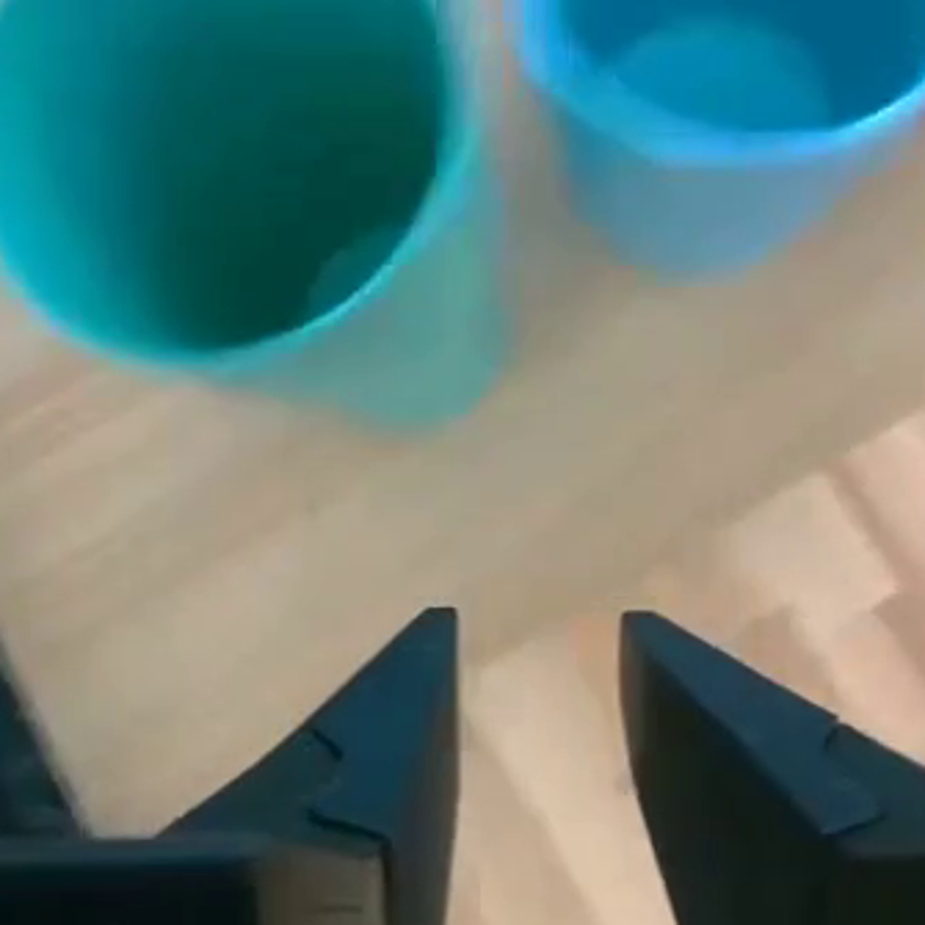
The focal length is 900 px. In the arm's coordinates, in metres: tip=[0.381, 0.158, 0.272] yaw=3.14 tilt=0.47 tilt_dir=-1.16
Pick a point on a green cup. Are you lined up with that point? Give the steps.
Green cup: at (230, 191)
Going straight down, the gripper lands at: (618, 603)
Offset right in the image ~ -0.077 m
Offset up in the image ~ 0.090 m
Image right, in the arm's axes = (cos(yaw), sin(yaw)) = (cos(3.14), sin(3.14)) = (-1.000, 0.002)
Image up, in the arm's axes = (-sin(yaw), cos(yaw)) = (-0.002, -1.000)
Move = offset right * image right + offset up * image up = -0.077 * (-1.000, 0.002) + 0.090 * (-0.002, -1.000) = (0.077, -0.090) m
Goal = tip + move = (0.381, 0.158) + (0.077, -0.090) = (0.458, 0.068) m
Distance to move = sqrt(0.077**2 + (-0.090)**2) = 0.118 m
Lined up (within 0.02 m)? 0.118 >= 0.02, so no
